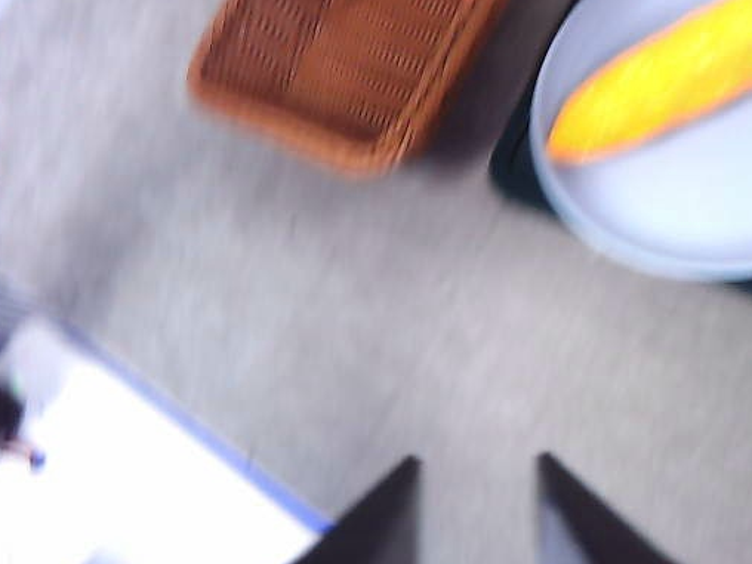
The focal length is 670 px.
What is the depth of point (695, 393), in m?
0.331
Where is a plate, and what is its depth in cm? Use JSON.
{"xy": [751, 191], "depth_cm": 34.1}
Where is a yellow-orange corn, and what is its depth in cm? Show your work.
Position in the image: (745, 39)
Edges: (658, 33), (700, 116)
Size in the image = sqrt((700 - 658)^2 + (116 - 33)^2) = 93 px
Actual size ≈ 4.6 cm
Depth = focal length * actual size / size in the image = 670 * 4.6 / 93 = 33.1 cm
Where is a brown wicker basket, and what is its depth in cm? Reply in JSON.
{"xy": [342, 68], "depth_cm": 46.3}
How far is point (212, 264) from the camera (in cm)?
47.9
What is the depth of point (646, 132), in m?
0.344
